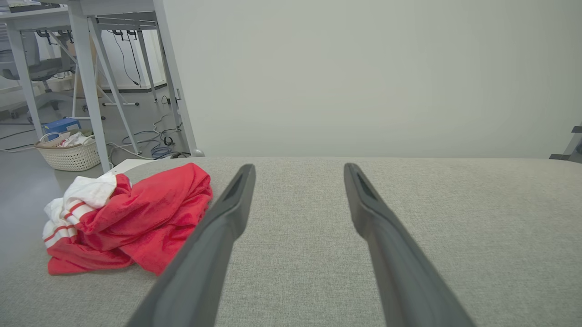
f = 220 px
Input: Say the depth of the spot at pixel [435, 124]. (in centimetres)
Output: 62.3 centimetres
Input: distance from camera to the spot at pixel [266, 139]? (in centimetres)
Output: 72.3 centimetres
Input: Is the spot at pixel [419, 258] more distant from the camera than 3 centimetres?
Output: yes
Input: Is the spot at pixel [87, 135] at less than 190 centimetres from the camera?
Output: yes
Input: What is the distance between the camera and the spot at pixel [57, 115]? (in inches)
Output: 78.5 inches
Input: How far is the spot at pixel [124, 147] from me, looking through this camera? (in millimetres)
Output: 1374 millimetres
